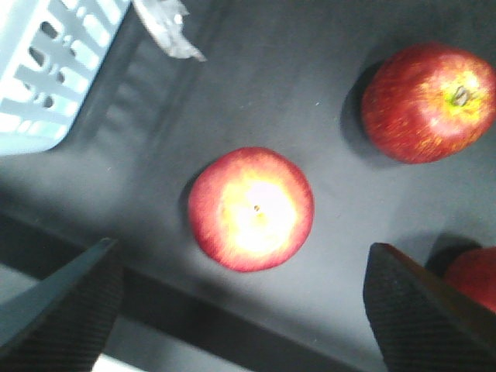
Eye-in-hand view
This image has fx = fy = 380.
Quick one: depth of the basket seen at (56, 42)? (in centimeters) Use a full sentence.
The distance from the camera to the basket seen at (56, 42) is 20.4 centimeters.
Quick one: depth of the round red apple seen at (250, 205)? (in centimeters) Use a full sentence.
The distance from the camera to the round red apple seen at (250, 205) is 22.4 centimeters.
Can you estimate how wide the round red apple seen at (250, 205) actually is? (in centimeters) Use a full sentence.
The round red apple seen at (250, 205) is roughly 7.9 centimeters across.
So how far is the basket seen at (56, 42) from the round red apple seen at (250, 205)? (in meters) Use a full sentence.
Between the basket seen at (56, 42) and the round red apple seen at (250, 205), the distance is 0.136 meters.
